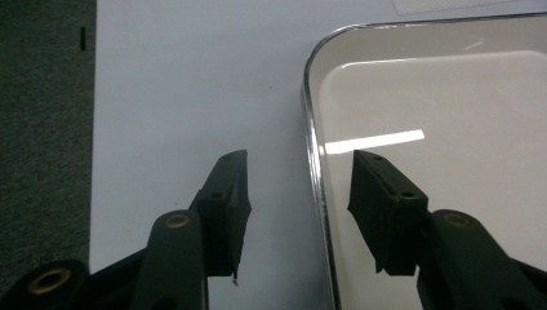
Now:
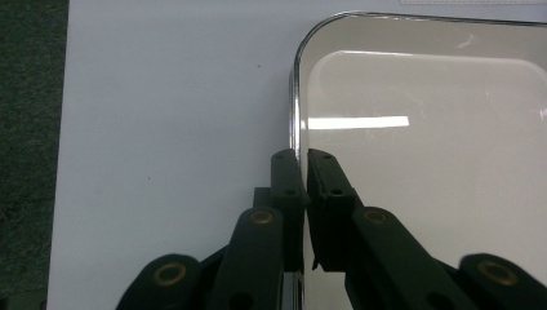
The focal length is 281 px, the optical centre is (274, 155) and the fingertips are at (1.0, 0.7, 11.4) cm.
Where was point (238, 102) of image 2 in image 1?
[253, 123]
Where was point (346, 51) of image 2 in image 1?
[351, 63]
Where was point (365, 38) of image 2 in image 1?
[368, 48]
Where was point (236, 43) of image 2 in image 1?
[247, 69]
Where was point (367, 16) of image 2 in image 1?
[367, 27]
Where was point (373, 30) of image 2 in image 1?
[375, 40]
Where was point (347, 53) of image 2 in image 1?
[353, 65]
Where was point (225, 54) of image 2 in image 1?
[237, 81]
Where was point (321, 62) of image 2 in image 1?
[329, 76]
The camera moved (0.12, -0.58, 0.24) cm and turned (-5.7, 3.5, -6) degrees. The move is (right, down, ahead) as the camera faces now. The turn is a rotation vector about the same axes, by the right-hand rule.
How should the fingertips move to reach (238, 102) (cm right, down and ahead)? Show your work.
In image 1: (253, 123)
Lens distortion: small
Without the rotation = (253, 123) rotated by (5.7, -3.5, 6) degrees = (240, 91)
Parallax in y = 91 - 102 = -11 px
Pixels from centre = 91 - 155 = -64 px
Depth = (focal length * move down - pixels from centre * move ahead) / parallax = (281 * (-0.58) - (-64) * 0.24) / (-11) = (-162.98 - (-15.36)) / (-11) = -147.62 / (-11) = 13.4 cm
Right of the camera = (x - centre x) * depth / focal length = (238 - 274) * 13.4 / 281 = -1.7 cm
Down from the camera = (y - centre y) * depth / focal length = (102 - 155) * 13.4 / 281 = -2.5 cm
Offset = (right, down, depth) - fingertips = (-1.7, -2.5, 13.4) - (1.0, 0.7, 11.4) = (-2.7, -3.2, 2.0) cm
If I closed now, would that point be between the fingertips? no
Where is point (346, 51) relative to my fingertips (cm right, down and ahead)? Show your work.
In image 1: (351, 63)
Lens distortion: small, but the parallax is too slight for a reliable depth
Estimated depth: about 13.5 cm
Right of the camera = (x - centre x) * depth / focal length = (346 - 274) * 13.5 / 281 = 3.5 cm
Down from the camera = (y - centre y) * depth / focal length = (51 - 155) * 13.5 / 281 = -5.0 cm
Offset = (right, down, depth) - fingertips = (3.5, -5.0, 13.5) - (1.0, 0.7, 11.4) = (2.5, -5.7, 2.1) cm
If I closed now, would that point be between the fingertips? no
